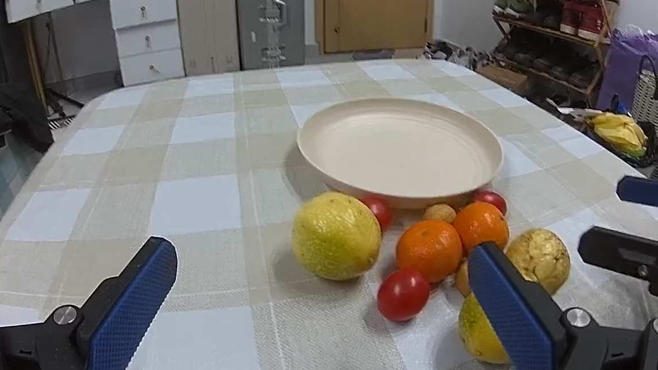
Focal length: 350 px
Let's figure out how wide the smooth lemon is. I need it in m. Just the number.
0.051
How far is the smooth lemon from where the picture was taken (m)? Just the number.
0.186
Estimate the distance between the camera and the yellow fruit. I need it in m. Just the number.
0.139
